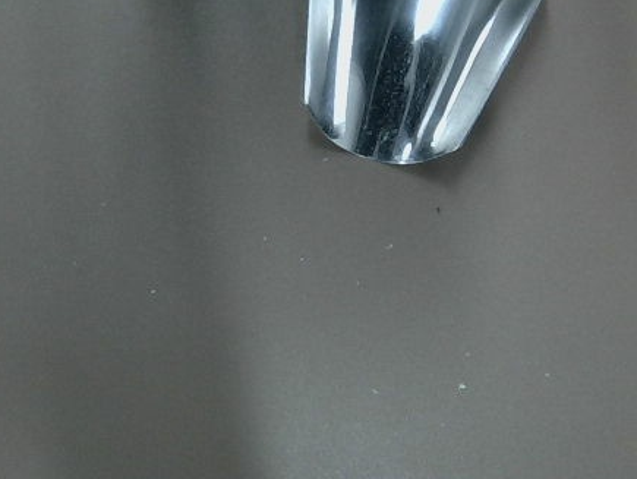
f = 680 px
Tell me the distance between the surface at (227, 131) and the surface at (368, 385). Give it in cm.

Approx. 12.8 cm.

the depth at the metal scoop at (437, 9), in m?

Approx. 0.272 m.

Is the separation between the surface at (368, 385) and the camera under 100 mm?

Nope.

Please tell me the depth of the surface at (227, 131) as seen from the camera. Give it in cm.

Approx. 29.6 cm.

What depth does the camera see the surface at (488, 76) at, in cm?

Approx. 27.9 cm.

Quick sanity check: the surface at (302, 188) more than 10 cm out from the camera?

Yep.

